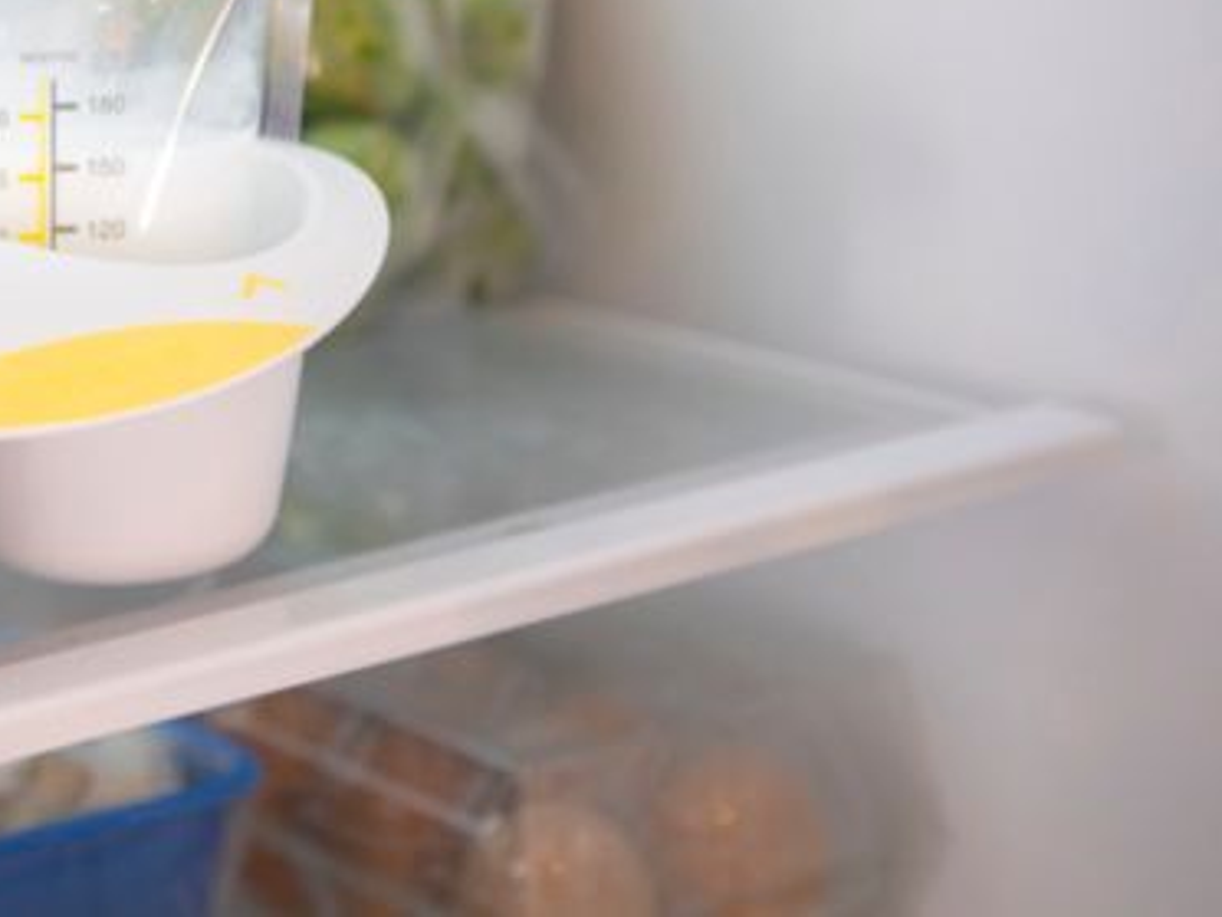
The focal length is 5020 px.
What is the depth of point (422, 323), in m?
1.14
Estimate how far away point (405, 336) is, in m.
1.14
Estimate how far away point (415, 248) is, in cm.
112.3
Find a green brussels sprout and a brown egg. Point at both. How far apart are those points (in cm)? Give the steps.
Green brussels sprout: at (369, 31), depth: about 110.1 cm
Brown egg: at (583, 747), depth: about 105.8 cm
Difference across the image: about 15.7 cm
Depth difference = 110.1 - 105.8 = 4.3 cm
Straight-line distance = sqrt(difference across the image^2 + depth difference^2) = sqrt(15.7^2 + 4.3^2) = 16.3 cm
